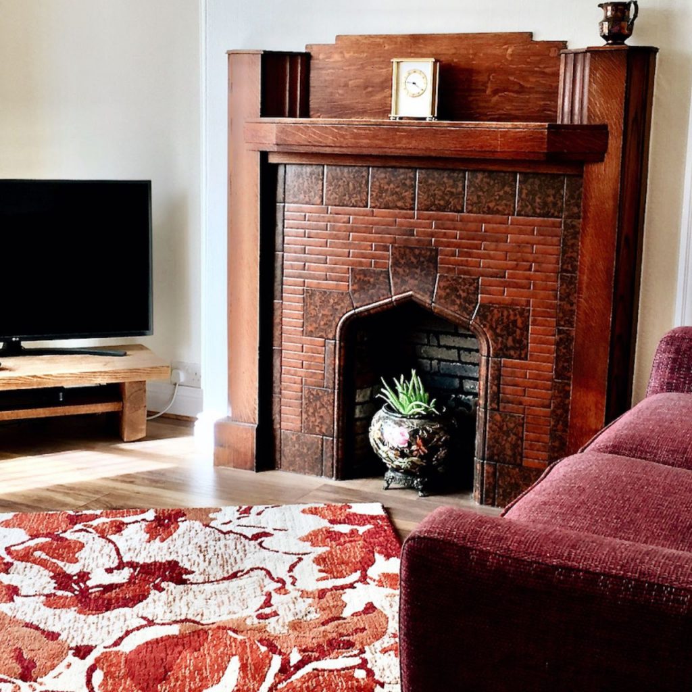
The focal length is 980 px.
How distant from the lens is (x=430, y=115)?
3211 mm

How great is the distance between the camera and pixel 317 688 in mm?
2113

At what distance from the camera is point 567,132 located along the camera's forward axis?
9.80 ft

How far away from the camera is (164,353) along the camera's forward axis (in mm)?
4418

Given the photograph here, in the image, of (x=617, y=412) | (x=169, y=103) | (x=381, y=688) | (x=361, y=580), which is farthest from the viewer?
(x=169, y=103)

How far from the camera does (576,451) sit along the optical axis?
10.5 ft

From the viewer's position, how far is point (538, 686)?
125 cm

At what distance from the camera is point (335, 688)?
2113 millimetres

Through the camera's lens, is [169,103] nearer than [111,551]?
No

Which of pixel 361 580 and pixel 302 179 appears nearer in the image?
pixel 361 580

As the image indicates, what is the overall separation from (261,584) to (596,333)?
131 cm

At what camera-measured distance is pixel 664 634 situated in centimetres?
116

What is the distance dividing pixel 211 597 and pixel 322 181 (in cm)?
154

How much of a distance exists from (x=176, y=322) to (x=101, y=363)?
50cm

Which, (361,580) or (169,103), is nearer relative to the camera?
(361,580)

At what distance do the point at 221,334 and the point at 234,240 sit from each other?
1.33 ft

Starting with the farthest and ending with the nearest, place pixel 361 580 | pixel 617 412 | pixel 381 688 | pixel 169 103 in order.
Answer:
pixel 169 103, pixel 617 412, pixel 361 580, pixel 381 688

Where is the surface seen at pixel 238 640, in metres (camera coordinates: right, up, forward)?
(-0.25, -0.70, 2.31)

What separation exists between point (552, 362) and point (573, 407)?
0.52 ft

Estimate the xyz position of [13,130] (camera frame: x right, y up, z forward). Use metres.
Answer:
(-1.51, 0.98, 4.43)

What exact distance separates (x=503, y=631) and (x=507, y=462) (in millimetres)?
2082

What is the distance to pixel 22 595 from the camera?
2.53m

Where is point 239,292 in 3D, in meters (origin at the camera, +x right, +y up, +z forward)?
(-0.39, 0.20, 3.61)
